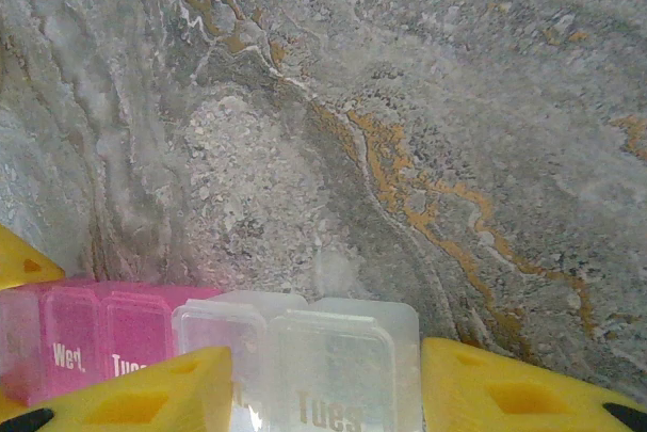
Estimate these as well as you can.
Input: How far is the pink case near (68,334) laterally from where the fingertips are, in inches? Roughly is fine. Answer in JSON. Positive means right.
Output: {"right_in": -3}
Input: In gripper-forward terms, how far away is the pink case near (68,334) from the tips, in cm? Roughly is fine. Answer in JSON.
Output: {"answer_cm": 3}
